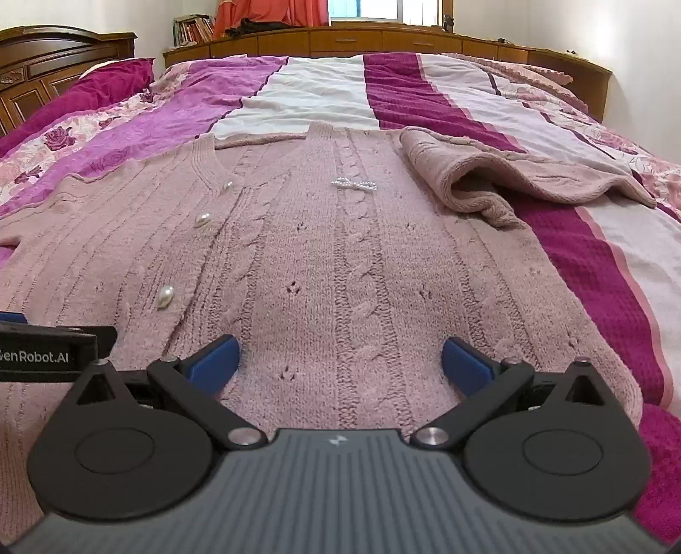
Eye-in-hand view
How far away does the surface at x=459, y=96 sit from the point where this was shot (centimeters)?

63

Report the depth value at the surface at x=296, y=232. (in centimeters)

20

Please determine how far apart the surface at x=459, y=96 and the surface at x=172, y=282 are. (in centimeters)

72

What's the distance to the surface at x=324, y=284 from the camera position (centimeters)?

17

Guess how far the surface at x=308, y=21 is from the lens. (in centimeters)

195

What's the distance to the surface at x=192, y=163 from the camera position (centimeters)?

34

